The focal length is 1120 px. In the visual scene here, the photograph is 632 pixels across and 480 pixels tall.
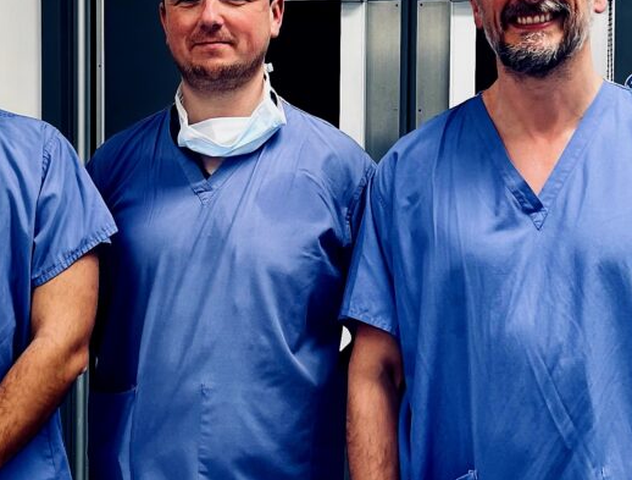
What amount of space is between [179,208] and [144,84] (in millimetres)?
956

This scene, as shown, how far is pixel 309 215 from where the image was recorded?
1514 millimetres

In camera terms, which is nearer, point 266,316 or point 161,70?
point 266,316

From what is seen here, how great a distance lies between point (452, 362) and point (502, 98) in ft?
1.07

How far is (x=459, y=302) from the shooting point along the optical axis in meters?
1.28

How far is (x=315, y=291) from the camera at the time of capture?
1.50 meters

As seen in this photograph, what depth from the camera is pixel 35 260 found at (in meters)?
1.35

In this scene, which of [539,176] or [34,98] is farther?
[34,98]

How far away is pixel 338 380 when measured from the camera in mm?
1551

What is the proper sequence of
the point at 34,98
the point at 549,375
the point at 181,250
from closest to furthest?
the point at 549,375, the point at 181,250, the point at 34,98

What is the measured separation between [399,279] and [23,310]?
0.46m

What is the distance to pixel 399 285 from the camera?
1.34 metres

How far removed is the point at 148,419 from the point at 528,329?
0.52 m

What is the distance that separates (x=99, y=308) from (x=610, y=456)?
0.71 metres

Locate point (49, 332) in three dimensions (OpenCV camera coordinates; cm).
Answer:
(-32, 11, 133)

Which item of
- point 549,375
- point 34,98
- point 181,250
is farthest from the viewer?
point 34,98

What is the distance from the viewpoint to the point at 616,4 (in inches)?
88.9

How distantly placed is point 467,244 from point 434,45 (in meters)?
1.09

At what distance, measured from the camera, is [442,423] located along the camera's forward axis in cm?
130

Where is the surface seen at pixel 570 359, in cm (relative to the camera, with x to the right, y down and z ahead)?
(27, 13, 124)

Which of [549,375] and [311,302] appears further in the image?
[311,302]

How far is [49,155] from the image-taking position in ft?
4.59

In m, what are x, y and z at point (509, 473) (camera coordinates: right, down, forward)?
(0.21, 0.26, 1.26)
